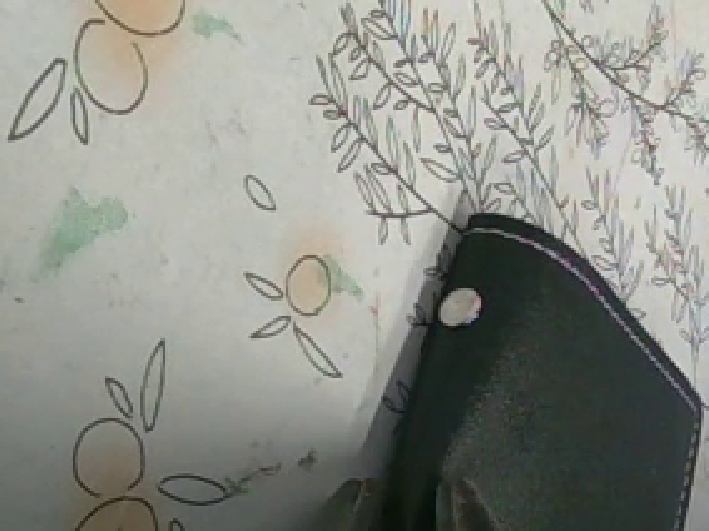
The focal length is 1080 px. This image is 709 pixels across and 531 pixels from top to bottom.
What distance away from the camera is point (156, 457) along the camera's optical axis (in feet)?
0.399

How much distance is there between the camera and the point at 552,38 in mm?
185

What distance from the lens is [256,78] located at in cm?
13.2

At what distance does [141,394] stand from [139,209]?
0.066 ft

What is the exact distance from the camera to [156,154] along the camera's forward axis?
12.0 centimetres

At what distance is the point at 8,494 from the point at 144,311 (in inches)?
0.96

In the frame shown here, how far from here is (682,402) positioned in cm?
19.9

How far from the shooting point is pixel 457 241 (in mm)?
166

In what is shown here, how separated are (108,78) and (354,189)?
4.1cm

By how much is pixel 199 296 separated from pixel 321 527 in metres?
0.030

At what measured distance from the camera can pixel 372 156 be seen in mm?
149

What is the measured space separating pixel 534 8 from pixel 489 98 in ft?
0.065

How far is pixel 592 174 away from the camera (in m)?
0.198

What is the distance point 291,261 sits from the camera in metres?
0.137

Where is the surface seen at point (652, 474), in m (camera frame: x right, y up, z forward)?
(0.054, -0.038, 0.190)

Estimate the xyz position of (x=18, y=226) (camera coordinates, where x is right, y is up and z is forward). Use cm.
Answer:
(-3.2, 0.4, 10.8)

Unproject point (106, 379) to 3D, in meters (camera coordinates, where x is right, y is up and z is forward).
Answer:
(-0.026, -0.012, 0.116)

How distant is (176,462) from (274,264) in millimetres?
28
